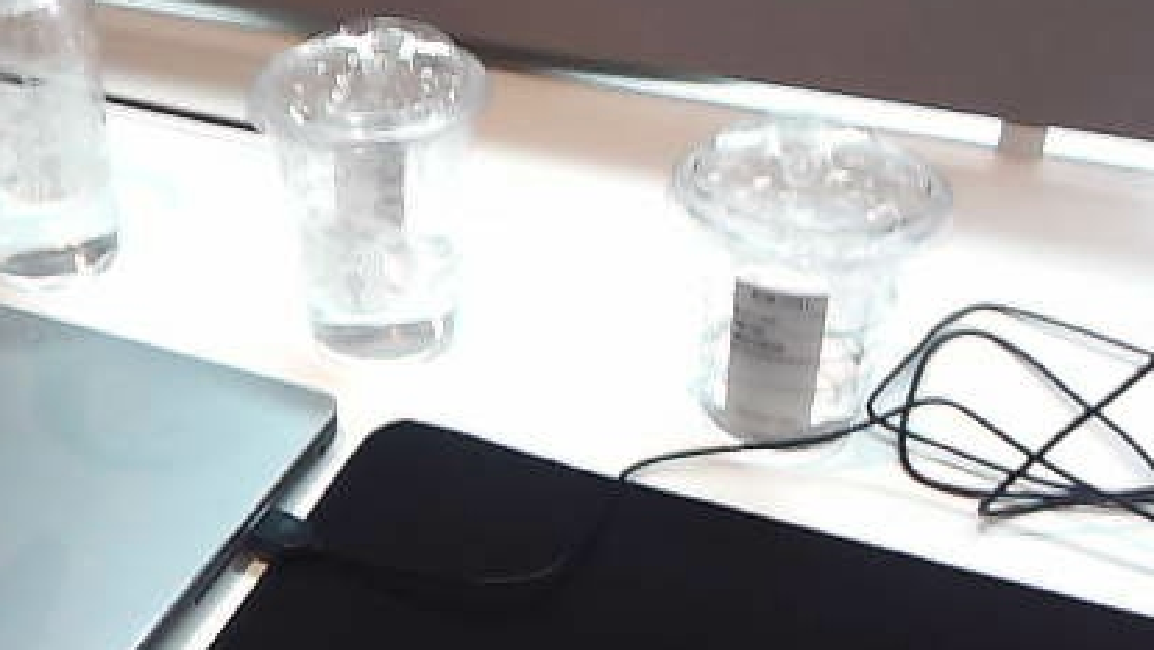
Am I right that the white sticker at (773, 338) is wider than 5 cm?
no
